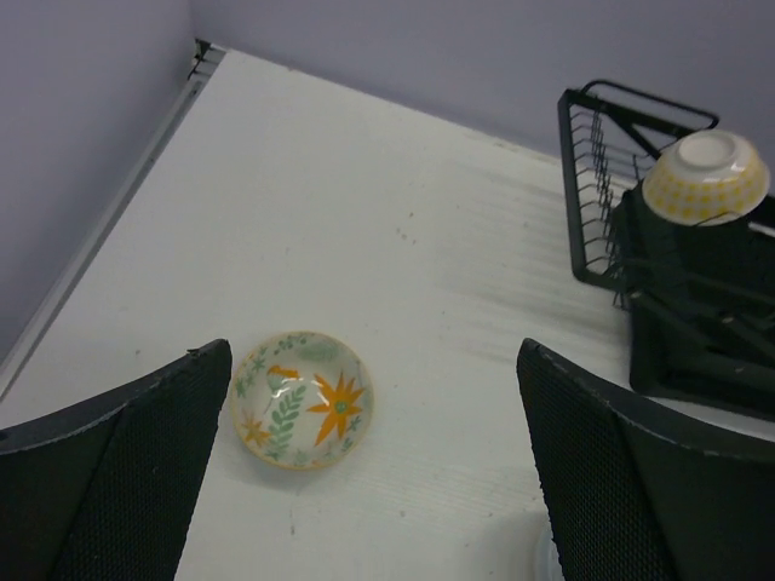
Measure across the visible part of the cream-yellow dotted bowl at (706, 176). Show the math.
Real size ≈ 10.2 cm
Opposite edges: (683, 138), (725, 222)
Size in pixels = √((725 - 683)² + (222 - 138)²) = 94 px
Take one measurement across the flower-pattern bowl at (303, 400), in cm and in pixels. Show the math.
Real size ≈ 11.8 cm
Opposite edges: (301, 332), (301, 469)
Size in pixels = 469 - 332 = 137 px
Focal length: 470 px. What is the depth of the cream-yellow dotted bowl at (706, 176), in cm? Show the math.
Distance = focal length × real size / size in pixels = 470 × 10.2 / 94 = 51.0 cm
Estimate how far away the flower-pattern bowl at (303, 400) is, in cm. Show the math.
Distance = focal length × real size / size in pixels = 470 × 11.8 / 137 = 40.5 cm
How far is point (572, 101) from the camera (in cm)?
54.2
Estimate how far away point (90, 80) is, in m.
0.472
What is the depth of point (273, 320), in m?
0.487
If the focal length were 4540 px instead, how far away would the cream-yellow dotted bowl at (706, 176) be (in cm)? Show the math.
Distance = focal length × real size / size in pixels = 4540 × 10.2 / 94 = 492.6 cm
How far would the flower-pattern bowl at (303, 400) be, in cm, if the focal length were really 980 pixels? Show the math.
Distance = focal length × real size / size in pixels = 980 × 11.8 / 137 = 84.4 cm
